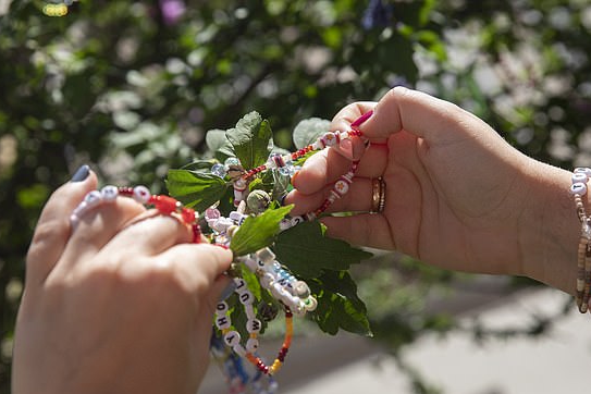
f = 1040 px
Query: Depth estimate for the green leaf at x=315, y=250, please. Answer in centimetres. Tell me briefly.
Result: Depth: 51.2 cm.
